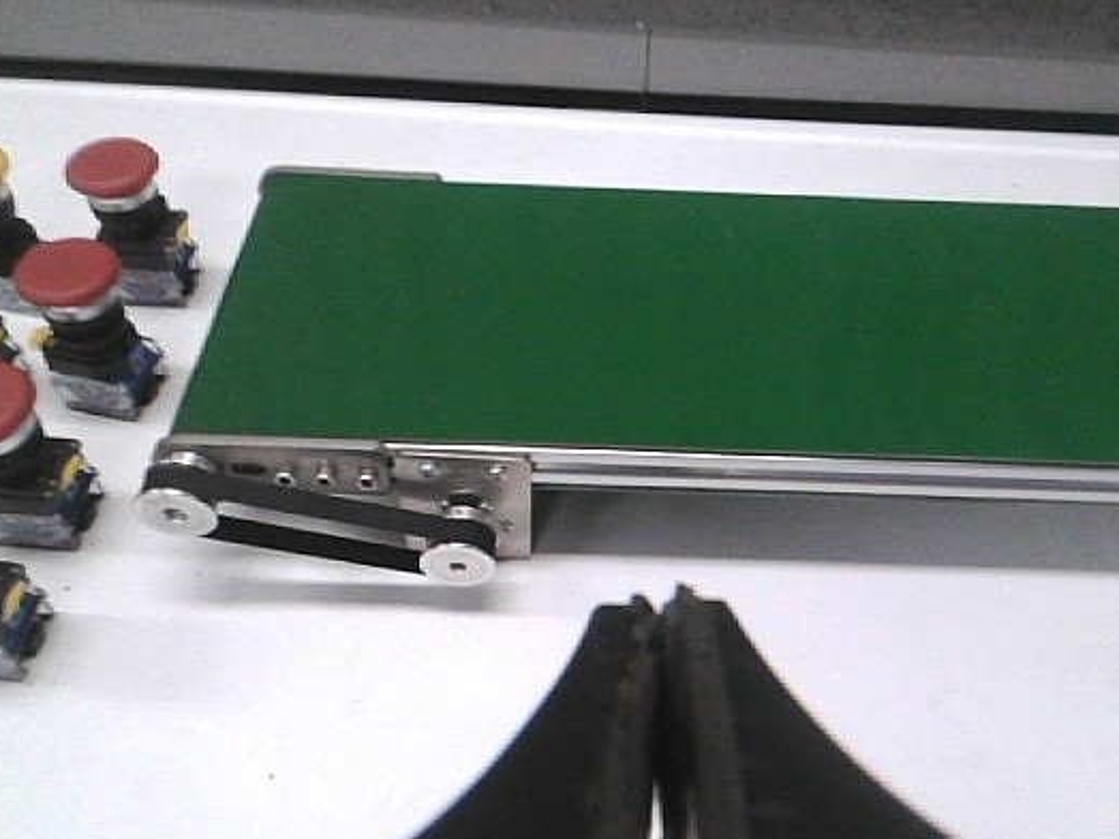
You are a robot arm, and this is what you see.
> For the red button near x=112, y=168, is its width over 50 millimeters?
no
